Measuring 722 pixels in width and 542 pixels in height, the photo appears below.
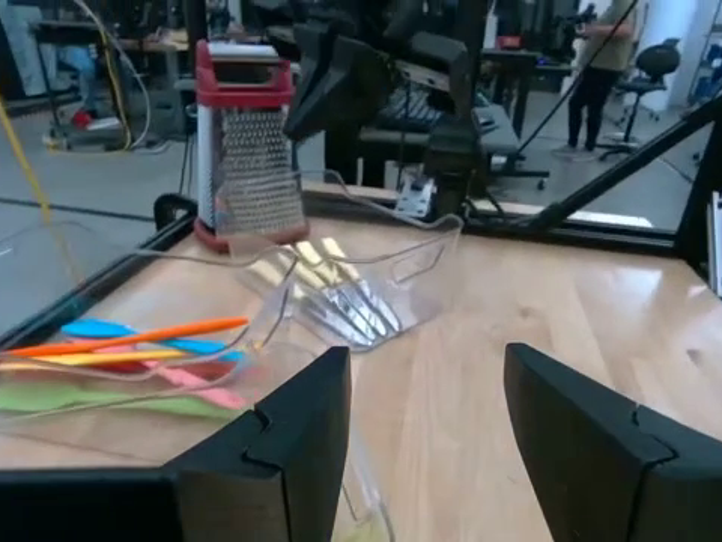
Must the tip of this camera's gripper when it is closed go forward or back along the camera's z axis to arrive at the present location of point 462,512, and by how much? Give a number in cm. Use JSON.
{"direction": "forward", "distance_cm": 21.0}

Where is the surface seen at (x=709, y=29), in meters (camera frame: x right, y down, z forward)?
(3.024, -2.097, 4.089)

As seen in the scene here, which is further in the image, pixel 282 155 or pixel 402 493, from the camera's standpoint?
pixel 282 155

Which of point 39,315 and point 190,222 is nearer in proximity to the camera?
point 39,315

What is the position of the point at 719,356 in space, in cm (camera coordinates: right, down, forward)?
(36.6, 8.7, 47.7)

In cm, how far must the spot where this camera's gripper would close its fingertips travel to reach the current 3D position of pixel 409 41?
27.2

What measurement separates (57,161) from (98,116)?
57.0cm

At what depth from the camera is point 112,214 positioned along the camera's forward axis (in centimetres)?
273.1

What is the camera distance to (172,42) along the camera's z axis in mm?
3568

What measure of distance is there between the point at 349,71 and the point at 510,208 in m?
0.547

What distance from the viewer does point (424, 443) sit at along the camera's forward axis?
372 mm

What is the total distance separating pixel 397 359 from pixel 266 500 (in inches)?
16.42

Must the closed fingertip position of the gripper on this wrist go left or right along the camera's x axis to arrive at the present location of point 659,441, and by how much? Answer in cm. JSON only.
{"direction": "right", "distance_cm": 2.4}

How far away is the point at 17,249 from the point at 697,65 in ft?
17.539

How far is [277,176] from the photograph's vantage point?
2.150ft

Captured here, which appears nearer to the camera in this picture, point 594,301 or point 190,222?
point 594,301

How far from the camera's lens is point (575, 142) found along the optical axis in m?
3.693

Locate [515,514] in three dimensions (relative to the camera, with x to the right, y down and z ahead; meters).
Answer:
(0.103, 0.162, 0.318)

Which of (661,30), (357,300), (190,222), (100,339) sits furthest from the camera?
(661,30)

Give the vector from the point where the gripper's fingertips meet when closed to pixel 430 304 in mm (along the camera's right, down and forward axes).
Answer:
(66, 18, 443)

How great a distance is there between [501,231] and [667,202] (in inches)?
115.79

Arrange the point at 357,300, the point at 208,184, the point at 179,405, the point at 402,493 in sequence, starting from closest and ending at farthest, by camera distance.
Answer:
the point at 402,493, the point at 179,405, the point at 357,300, the point at 208,184

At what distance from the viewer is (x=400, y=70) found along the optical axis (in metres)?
0.341

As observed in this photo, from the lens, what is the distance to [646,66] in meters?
3.729

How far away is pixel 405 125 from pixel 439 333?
0.655m

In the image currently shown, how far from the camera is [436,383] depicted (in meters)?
0.434

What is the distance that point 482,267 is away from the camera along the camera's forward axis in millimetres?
638
